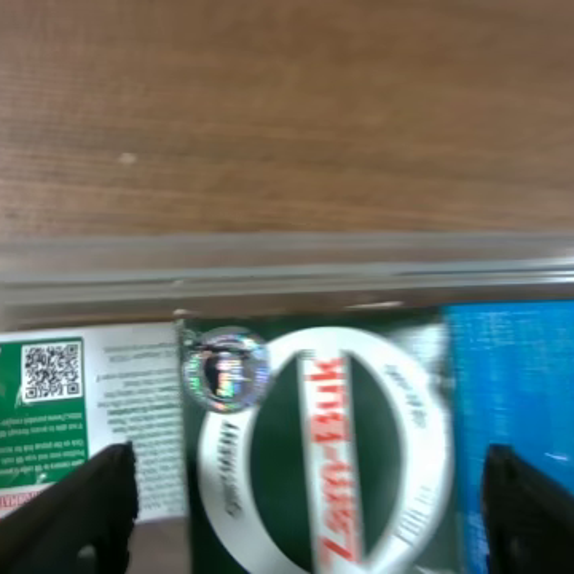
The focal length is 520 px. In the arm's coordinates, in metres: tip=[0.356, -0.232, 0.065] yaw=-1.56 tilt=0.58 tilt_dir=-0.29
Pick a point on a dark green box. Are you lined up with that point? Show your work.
Dark green box: at (311, 463)
Where the gripper would land: (292, 451)
Gap right in the picture ≈ 0.004 m
Gap up in the picture ≈ -0.003 m
Picture right, in the arm's axes = (cos(yaw), sin(yaw)) = (cos(-1.56), sin(-1.56)) = (0.011, -1.000)
Picture up, in the arm's axes = (-sin(yaw), cos(yaw)) = (1.000, 0.011)
Move = gap right × picture right + gap up × picture up = 0.004 × (0.011, -1.000) + (-0.003) × (1.000, 0.011) = (-0.003, -0.004) m
Goal = tip + move = (0.356, -0.232) + (-0.003, -0.004) = (0.353, -0.236) m
Distance to move = √((-0.003)² + (-0.004)²) = 0.005 m
Lined up (within 0.02 m)? 0.005 < 0.02, so yes
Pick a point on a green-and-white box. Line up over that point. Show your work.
Green-and-white box: at (24, 416)
Where the gripper would land: (292, 451)
Gap right in the picture ≈ -0.060 m
Gap up in the picture ≈ 0.005 m
Picture right, in the arm's axes = (cos(yaw), sin(yaw)) = (cos(-1.56), sin(-1.56)) = (0.011, -1.000)
Picture up, in the arm's axes = (-sin(yaw), cos(yaw)) = (1.000, 0.011)
Move = gap right × picture right + gap up × picture up = -0.060 × (0.011, -1.000) + 0.005 × (1.000, 0.011) = (0.004, 0.060) m
Goal = tip + move = (0.356, -0.232) + (0.004, 0.060) = (0.360, -0.172) m
Distance to move = √(0.004² + 0.060²) = 0.060 m
Lined up to begin with (within 0.02 m)? 0.060 ≥ 0.02, so no
